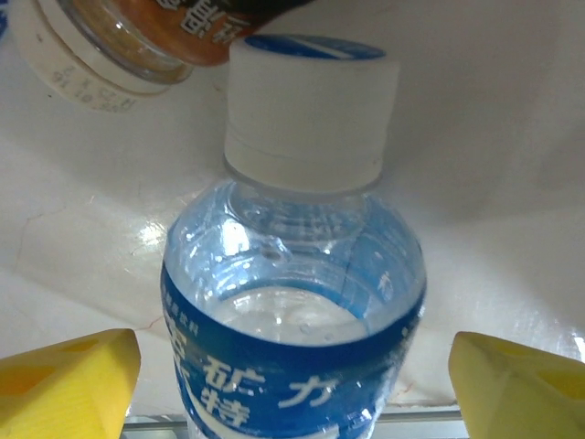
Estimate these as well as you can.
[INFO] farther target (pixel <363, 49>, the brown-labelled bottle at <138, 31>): pixel <363, 49>
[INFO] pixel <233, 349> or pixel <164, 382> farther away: pixel <164, 382>
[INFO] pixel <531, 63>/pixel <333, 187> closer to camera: pixel <333, 187>
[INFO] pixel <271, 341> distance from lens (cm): 6.2
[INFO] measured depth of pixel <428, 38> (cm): 8.6
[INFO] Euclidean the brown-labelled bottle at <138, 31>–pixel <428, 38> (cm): 6.6
